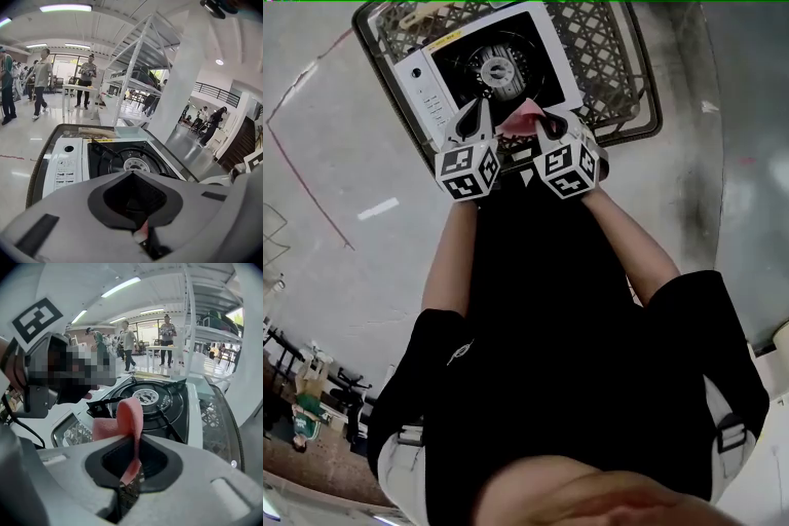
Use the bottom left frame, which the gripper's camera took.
Find which of point x=143, y=393 and the cloth at pixel x=129, y=416 lies farther from the camera. point x=143, y=393
Compare the depth of point x=165, y=379 and point x=155, y=425; which is closer to the camera? point x=155, y=425
What is the depth value of point x=129, y=443? No need to be exact. Don't use digits. eighty-four millimetres
How long would a straight line from the cloth at pixel x=129, y=416 to point x=129, y=443 be? No need to be exact. Don't use digits. thirty-four millimetres
Point x=128, y=392 — depth? No need to be exact. Don't use digits. two hundred twenty-five millimetres
What's farther from the viewpoint: point x=207, y=384 or point x=74, y=384? point x=207, y=384
